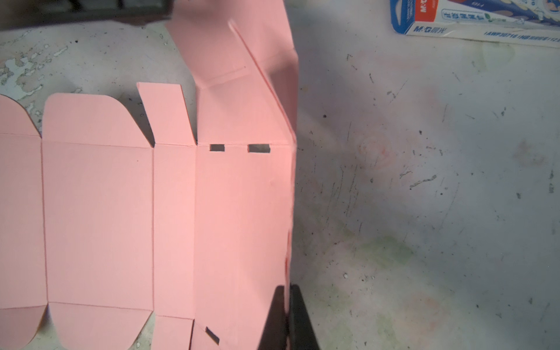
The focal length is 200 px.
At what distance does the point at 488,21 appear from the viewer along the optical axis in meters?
0.188

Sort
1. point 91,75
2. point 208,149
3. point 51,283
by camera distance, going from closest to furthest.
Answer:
point 208,149 → point 51,283 → point 91,75

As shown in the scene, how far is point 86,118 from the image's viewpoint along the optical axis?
0.589ft

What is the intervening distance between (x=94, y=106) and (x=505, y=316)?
16.56 inches

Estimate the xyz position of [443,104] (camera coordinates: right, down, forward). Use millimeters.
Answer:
(159, -74, 198)

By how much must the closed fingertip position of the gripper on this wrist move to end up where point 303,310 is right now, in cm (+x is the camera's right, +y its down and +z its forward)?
(0.8, -0.4, -1.7)

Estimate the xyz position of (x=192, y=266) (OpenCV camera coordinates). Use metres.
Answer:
(-0.079, 0.067, 0.171)

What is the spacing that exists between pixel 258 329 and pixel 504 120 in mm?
287

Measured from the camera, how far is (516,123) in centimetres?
19.7

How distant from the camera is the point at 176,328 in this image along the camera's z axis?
17.2 centimetres

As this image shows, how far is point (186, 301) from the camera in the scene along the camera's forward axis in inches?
6.73

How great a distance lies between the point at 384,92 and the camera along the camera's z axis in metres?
0.200

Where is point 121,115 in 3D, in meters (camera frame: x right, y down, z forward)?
(-0.149, -0.058, 0.180)

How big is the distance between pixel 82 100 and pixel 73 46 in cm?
7.7

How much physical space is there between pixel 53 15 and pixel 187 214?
132 millimetres

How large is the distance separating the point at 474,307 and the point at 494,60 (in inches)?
9.05

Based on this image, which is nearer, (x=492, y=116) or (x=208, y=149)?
(x=208, y=149)

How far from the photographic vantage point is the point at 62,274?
0.592 feet

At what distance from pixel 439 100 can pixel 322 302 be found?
0.218 m

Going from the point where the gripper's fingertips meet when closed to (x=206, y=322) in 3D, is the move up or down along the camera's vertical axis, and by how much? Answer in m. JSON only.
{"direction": "down", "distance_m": 0.055}

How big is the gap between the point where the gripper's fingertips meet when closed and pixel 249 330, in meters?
0.060

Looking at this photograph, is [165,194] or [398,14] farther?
[398,14]

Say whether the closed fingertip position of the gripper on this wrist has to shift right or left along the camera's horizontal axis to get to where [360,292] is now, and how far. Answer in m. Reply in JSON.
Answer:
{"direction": "right", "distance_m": 0.072}

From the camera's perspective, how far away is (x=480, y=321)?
18.3 centimetres

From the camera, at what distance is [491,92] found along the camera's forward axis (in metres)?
0.199

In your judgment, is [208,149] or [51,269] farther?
[51,269]

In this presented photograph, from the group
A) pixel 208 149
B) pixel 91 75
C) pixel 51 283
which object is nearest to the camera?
pixel 208 149
